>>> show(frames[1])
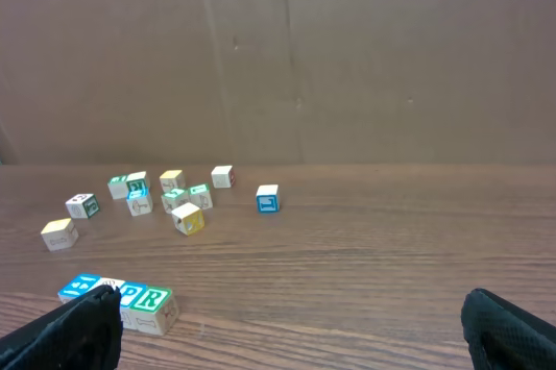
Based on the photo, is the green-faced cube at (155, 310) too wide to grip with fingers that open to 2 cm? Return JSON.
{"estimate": true}
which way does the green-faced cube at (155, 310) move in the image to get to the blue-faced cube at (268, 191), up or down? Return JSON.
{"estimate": "up"}
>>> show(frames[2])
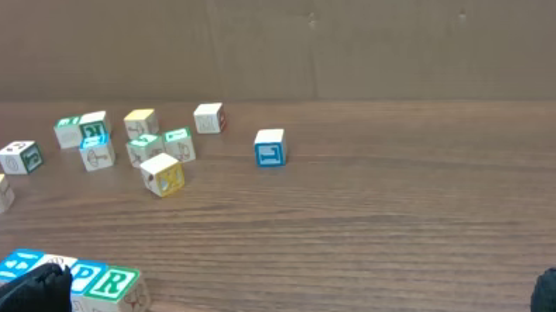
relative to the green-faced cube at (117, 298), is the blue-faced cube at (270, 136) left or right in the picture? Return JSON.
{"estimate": "right"}
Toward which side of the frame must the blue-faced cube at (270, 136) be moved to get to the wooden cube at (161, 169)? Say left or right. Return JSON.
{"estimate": "left"}
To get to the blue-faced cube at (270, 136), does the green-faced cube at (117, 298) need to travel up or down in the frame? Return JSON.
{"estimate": "up"}
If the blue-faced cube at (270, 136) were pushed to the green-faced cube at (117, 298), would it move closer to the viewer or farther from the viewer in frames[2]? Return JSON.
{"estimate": "closer"}
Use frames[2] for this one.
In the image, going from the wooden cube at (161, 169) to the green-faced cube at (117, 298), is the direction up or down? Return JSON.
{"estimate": "down"}
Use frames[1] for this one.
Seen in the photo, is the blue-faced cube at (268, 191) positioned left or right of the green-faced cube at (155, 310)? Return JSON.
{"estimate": "right"}
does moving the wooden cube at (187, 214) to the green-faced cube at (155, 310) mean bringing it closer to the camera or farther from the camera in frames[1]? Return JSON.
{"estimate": "closer"}
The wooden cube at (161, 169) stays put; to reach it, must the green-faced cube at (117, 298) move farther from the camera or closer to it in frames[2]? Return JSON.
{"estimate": "farther"}
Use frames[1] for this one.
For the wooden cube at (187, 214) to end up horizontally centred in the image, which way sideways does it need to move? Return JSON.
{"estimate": "right"}
